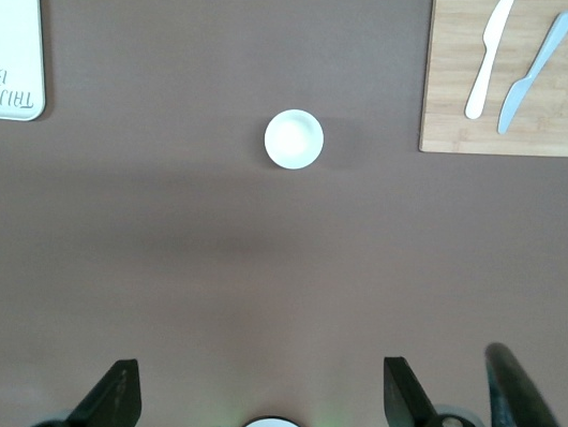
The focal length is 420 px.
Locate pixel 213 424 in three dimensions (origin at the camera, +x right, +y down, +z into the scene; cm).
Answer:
(-12.7, 38.1, 74.8)

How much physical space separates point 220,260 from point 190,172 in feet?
0.487

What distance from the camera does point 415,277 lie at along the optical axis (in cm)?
66.2

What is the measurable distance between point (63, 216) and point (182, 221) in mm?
195

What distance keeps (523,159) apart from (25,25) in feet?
2.485

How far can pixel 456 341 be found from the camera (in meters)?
0.684

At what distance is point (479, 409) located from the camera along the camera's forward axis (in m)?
0.711

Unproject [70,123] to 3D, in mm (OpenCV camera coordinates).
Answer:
(-327, -137, 633)

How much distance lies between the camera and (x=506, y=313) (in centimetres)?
66.8

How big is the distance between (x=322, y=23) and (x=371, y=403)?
62.5 centimetres

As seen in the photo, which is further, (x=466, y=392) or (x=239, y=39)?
(x=466, y=392)

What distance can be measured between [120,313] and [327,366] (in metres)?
0.364

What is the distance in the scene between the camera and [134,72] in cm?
61.1

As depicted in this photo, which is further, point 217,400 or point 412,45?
point 217,400

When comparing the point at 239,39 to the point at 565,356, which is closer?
the point at 239,39

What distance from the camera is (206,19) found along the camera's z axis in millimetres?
589

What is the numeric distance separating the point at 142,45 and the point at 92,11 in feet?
0.274

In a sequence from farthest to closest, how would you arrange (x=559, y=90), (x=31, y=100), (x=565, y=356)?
(x=565, y=356) > (x=31, y=100) > (x=559, y=90)

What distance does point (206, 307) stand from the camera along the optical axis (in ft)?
2.275

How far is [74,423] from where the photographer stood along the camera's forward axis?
114mm

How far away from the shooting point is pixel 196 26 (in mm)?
592

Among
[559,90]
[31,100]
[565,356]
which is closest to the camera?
[559,90]

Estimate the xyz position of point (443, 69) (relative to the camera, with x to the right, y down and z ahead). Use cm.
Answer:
(22.5, -20.4, 58.1)
